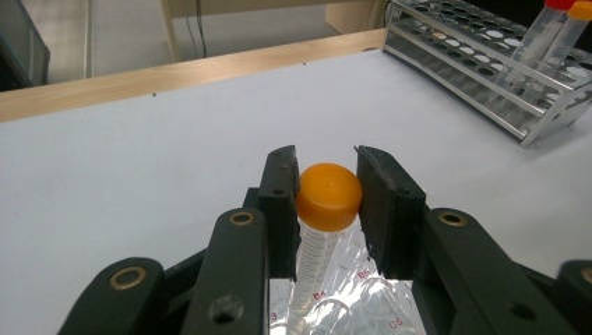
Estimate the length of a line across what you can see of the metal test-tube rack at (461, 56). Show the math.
Real size ≈ 25.4 cm
Edge pixels: (386, 29), (584, 111)
Size in the image = √((584 − 386)² + (111 − 29)²) = 214 px
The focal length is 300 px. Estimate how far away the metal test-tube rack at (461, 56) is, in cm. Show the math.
Depth = focal length × real size / size in the image = 300 × 25.4 / 214 = 35.6 cm
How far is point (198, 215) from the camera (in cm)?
24.3
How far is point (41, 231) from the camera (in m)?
0.225
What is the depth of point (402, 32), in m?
0.416
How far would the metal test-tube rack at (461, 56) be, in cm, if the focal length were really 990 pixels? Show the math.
Depth = focal length × real size / size in the image = 990 × 25.4 / 214 = 117.5 cm
